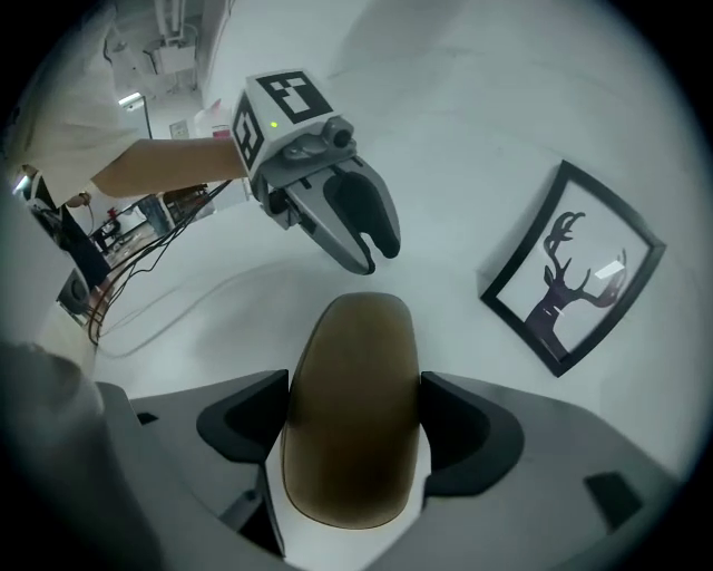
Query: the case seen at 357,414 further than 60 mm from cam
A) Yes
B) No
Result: A
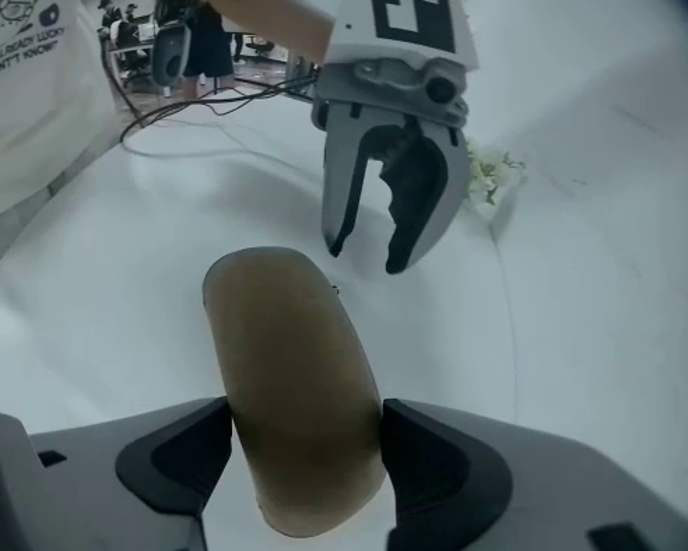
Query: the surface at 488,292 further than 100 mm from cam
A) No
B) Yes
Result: B
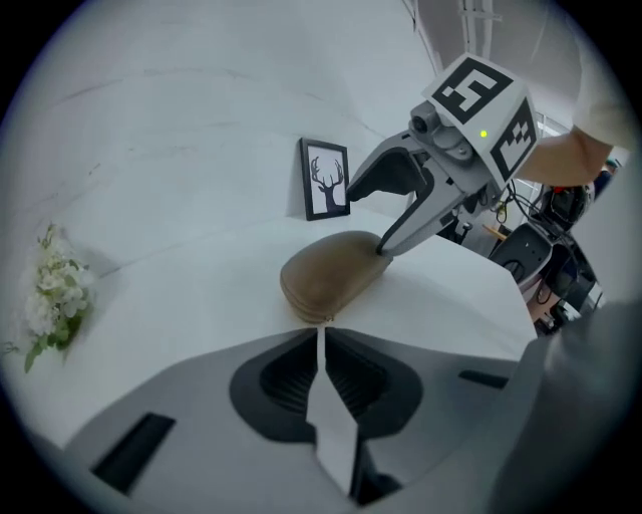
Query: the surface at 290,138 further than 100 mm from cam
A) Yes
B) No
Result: A
